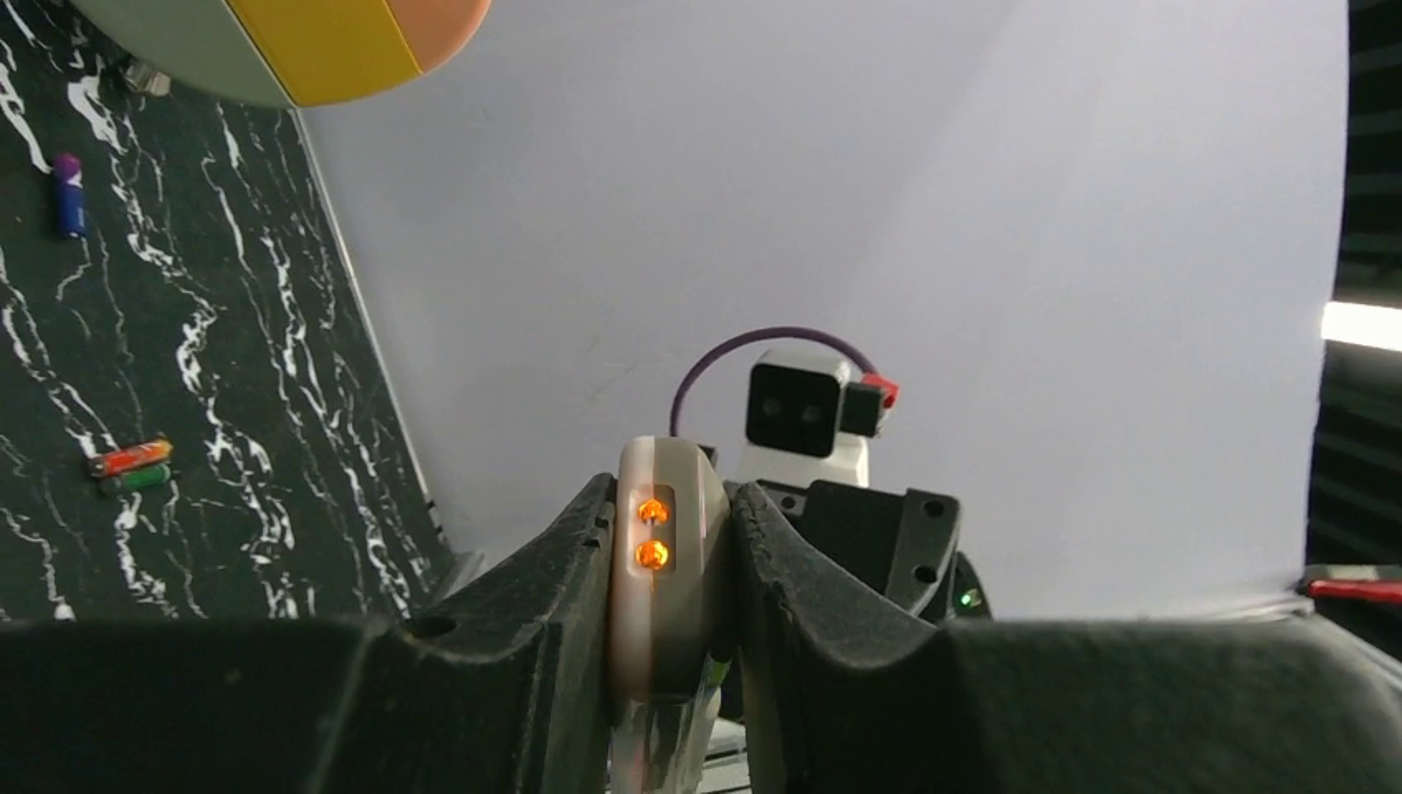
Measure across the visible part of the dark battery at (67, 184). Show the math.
Physical size ≈ 4.5 cm
Opposite edges: (65, 154), (73, 238)
Size in the image = √((73 − 65)² + (238 − 154)²) = 84 px
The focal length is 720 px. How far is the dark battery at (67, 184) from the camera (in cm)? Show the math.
Distance from the camera = focal length × physical size ÷ size in the image = 720 × 4.5 ÷ 84 = 38.6 cm
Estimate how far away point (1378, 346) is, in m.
2.057
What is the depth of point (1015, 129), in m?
0.683
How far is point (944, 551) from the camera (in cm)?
25.8
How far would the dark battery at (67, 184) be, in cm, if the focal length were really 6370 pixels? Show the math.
Distance from the camera = focal length × physical size ÷ size in the image = 6370 × 4.5 ÷ 84 = 341.2 cm
